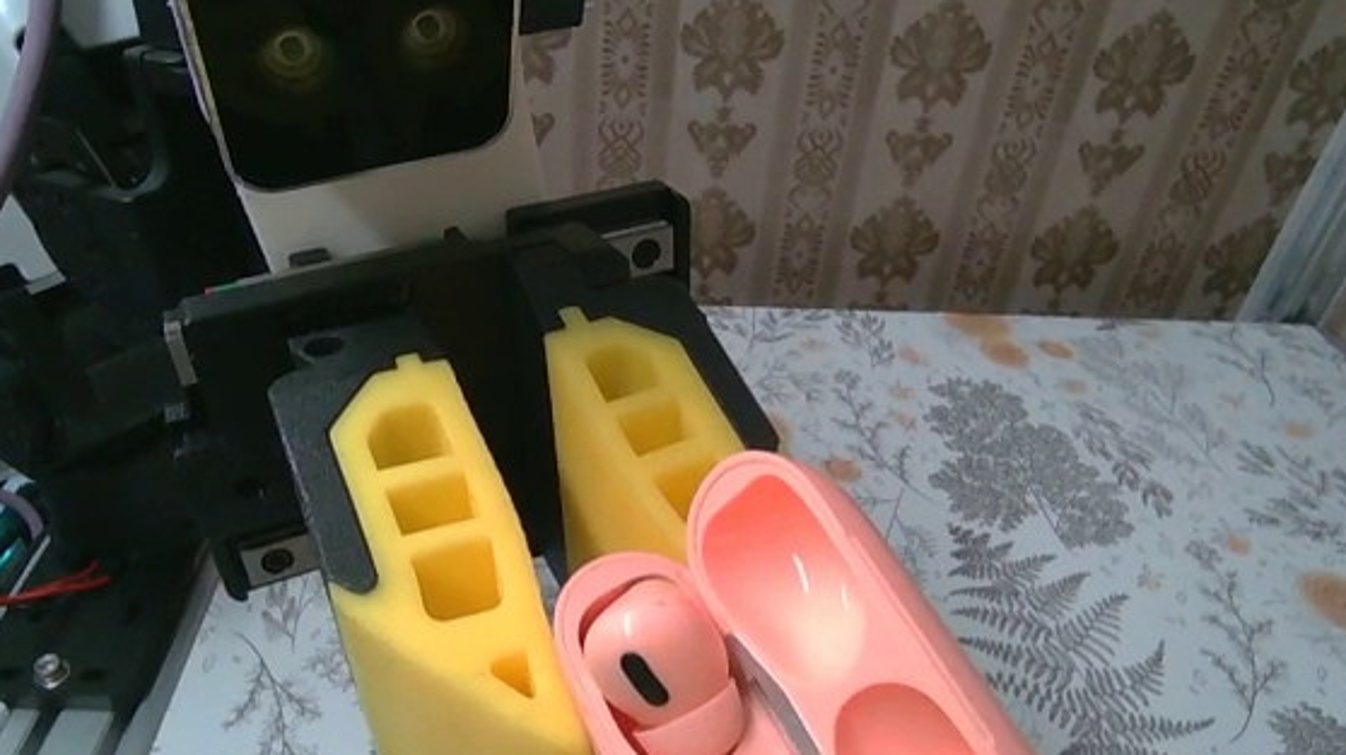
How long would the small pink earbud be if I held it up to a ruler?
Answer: 2.2 centimeters
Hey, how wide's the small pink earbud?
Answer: 1.4 centimeters
